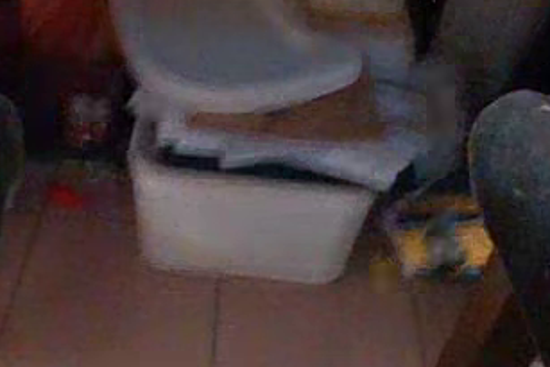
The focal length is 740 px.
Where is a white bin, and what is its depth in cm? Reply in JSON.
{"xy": [203, 222], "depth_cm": 93.3}
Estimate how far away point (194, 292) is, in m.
0.979
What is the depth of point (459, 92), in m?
0.989
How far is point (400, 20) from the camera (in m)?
0.995
